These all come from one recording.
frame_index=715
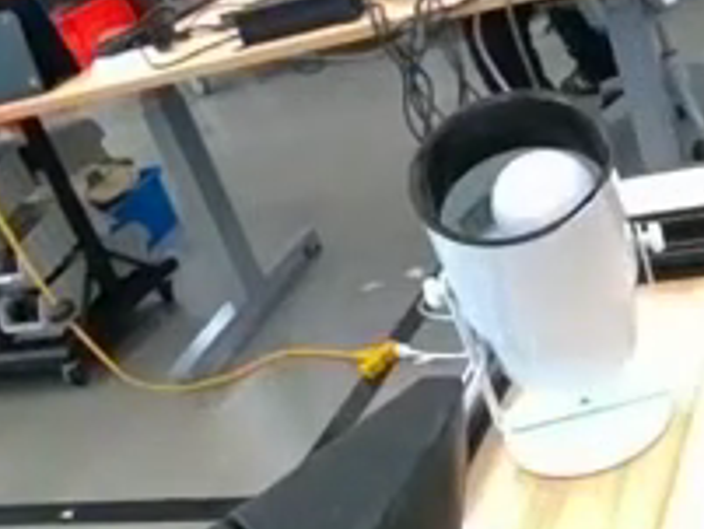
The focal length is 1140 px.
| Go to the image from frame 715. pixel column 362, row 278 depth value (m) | 3.06 |
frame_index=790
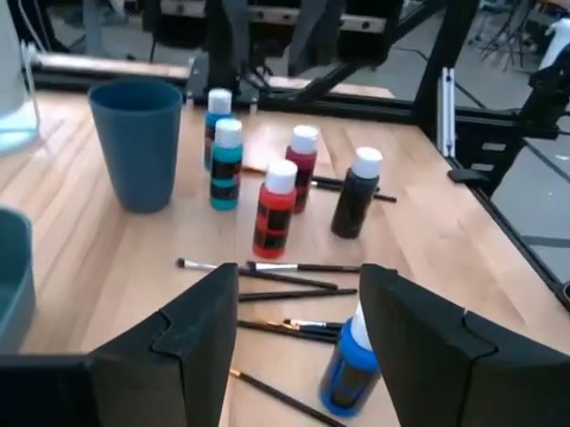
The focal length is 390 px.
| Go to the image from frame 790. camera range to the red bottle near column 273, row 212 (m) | 0.34 |
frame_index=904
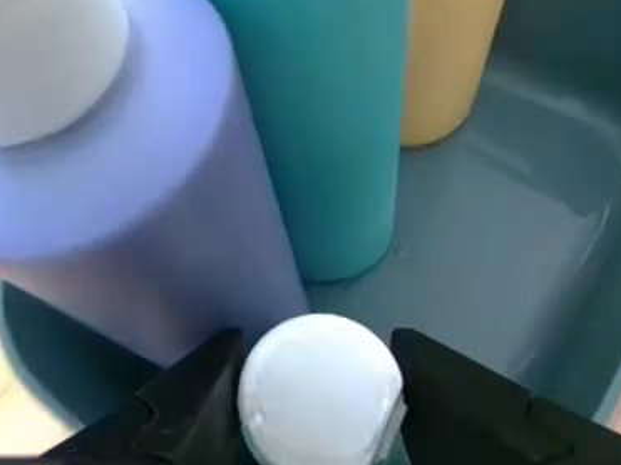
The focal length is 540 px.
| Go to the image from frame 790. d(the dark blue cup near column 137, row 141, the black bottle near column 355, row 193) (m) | 0.22 |
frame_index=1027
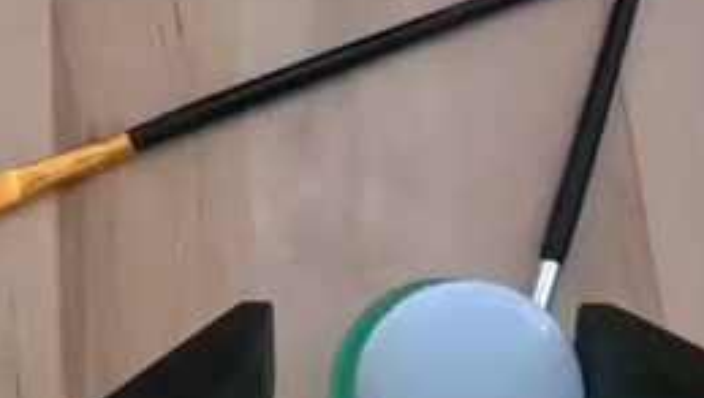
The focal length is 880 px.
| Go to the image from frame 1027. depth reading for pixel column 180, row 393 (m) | 0.08 |
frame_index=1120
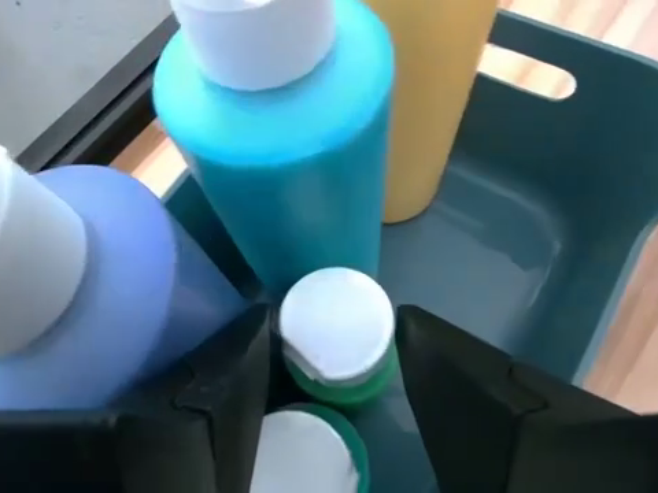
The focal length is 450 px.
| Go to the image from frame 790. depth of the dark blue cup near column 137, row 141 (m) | 0.34 |
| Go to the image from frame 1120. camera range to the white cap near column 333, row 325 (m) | 0.10 |
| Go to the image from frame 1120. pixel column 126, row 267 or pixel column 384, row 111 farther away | pixel column 384, row 111 |
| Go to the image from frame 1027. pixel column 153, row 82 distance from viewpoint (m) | 0.21 |
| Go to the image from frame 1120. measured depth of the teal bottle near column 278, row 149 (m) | 0.08 |
